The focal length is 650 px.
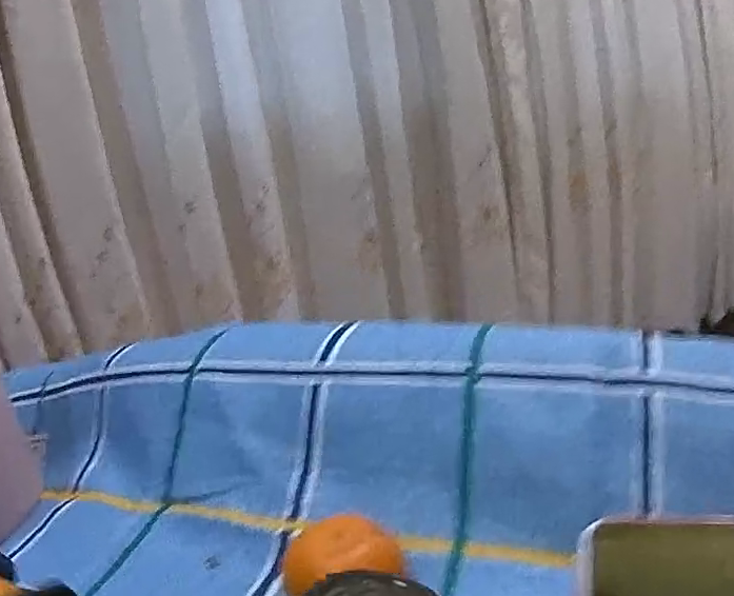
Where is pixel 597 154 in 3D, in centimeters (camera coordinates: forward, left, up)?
(158.5, -58.3, 39.8)

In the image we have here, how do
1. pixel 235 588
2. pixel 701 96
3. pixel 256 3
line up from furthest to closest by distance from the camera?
1. pixel 701 96
2. pixel 256 3
3. pixel 235 588

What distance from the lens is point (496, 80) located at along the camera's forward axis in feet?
4.35

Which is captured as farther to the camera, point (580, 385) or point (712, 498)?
point (580, 385)

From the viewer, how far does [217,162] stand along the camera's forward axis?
1.04m

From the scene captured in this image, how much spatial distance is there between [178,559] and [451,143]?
1.13m

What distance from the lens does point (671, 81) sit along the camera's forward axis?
174.2 cm

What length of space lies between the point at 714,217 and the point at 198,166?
1.77m

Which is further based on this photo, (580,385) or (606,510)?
(580,385)

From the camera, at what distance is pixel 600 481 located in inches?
9.63

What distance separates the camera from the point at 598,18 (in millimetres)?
1534

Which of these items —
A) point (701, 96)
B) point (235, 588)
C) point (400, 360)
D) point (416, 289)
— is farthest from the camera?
point (701, 96)

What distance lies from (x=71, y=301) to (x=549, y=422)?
2.846 ft

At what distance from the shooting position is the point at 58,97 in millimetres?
863

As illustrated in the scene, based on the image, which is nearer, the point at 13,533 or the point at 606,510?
the point at 606,510

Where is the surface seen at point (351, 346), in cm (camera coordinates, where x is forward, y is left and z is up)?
(33.0, 0.8, -2.5)

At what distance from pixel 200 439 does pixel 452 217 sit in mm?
1073

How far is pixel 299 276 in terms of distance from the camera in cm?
121.6

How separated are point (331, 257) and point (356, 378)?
0.93 metres

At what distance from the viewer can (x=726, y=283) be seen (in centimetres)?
211.7

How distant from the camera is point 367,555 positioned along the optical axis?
0.22m

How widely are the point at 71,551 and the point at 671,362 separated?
0.30 metres

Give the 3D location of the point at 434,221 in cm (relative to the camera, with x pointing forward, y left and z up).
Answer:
(134.4, -13.8, 16.2)
